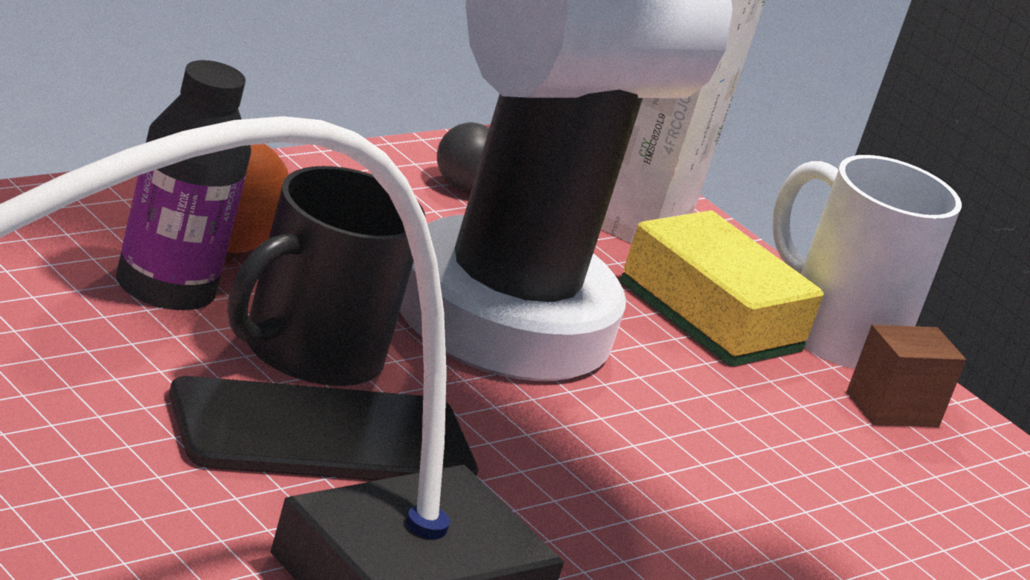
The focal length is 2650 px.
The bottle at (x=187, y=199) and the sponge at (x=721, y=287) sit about 1 ft from each other.
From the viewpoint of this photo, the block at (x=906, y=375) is 5 ft away.
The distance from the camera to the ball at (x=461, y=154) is 5 ft.
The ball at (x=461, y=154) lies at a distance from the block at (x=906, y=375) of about 1 ft.
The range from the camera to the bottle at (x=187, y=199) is 4 ft.
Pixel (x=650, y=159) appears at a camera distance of 5 ft.
